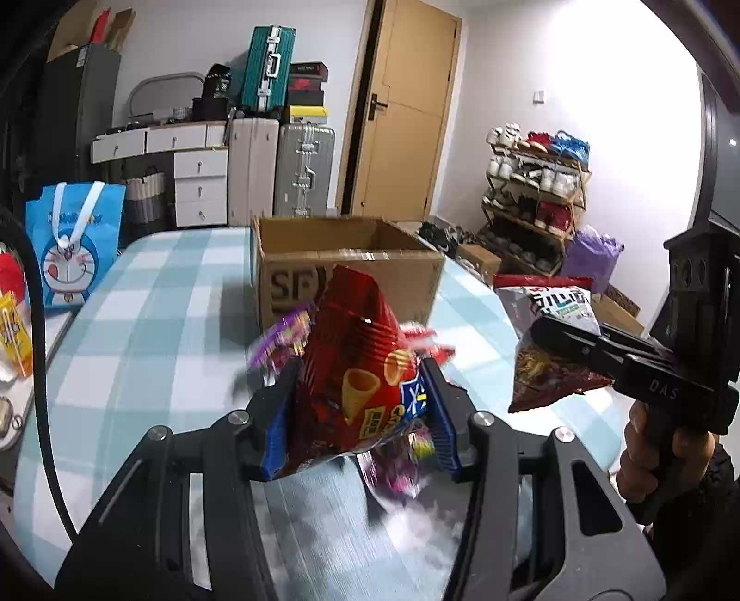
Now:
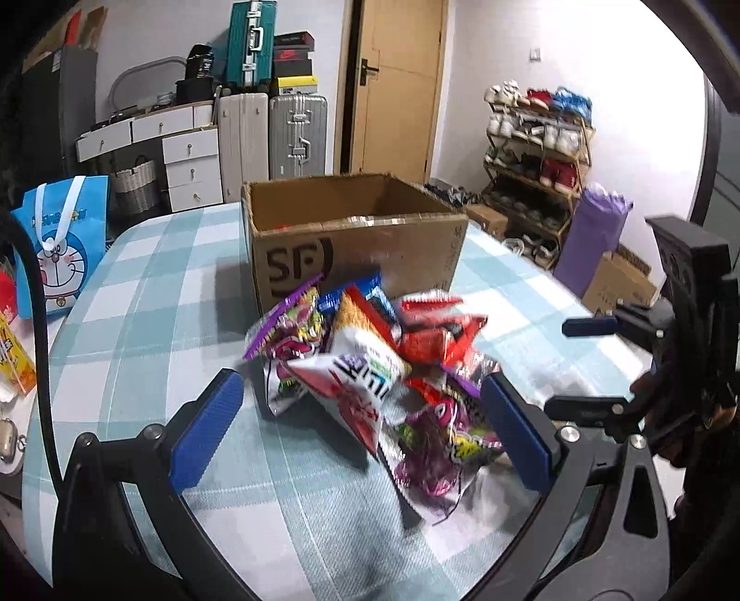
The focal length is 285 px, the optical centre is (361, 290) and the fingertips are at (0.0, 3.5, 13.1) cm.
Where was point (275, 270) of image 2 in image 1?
[277, 289]
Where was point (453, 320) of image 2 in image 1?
[423, 348]
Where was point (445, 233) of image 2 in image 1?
[424, 269]
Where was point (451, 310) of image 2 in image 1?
[424, 340]
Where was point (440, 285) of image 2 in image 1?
[419, 317]
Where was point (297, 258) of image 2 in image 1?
[296, 281]
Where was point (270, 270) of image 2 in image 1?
[273, 289]
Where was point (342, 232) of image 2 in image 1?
[334, 262]
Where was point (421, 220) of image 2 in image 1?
[402, 256]
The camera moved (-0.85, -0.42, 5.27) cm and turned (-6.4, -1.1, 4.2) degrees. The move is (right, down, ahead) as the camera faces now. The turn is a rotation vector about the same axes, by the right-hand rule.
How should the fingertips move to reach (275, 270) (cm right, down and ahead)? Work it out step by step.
Match in image 1: (277, 289)
Lens distortion: small
Corrected for the turn = (277, 289) rotated by (6.4, 1.1, -4.2) degrees = (281, 263)
Disparity in y = 263 − 270 = -7 px, too small to triangulate
Depth by eye ≈ 25.1 cm
Right of the camera ≈ -7.8 cm
Down from the camera ≈ -1.8 cm
Offset = (right, down, depth) − fingertips = (-7.8, -1.8, 25.1) − (0.0, 3.5, 13.1) = (-7.8, -5.3, 12.0) cm
Between the fingers? no
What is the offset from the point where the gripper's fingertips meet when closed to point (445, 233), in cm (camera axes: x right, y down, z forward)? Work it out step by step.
Match in image 1: (424, 269)
Lens distortion: too large to triangulate
Depth by eye ≈ 31.7 cm
Right of the camera ≈ 9.9 cm
Down from the camera ≈ -6.6 cm
Offset = (right, down, depth) − fingertips = (9.9, -6.6, 31.7) − (0.0, 3.5, 13.1) = (9.9, -10.1, 18.6) cm
Between the fingers? no
